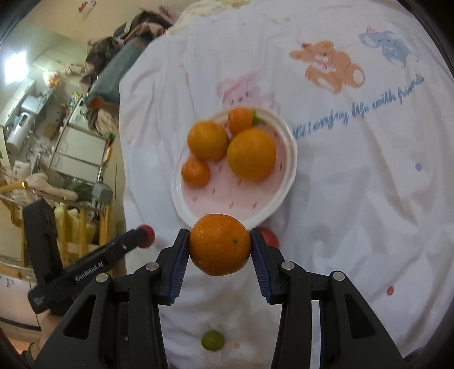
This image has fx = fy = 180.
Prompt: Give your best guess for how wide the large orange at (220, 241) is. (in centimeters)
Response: Approximately 3.9 cm.

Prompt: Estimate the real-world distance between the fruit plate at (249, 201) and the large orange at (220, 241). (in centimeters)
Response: Approximately 13.0 cm.

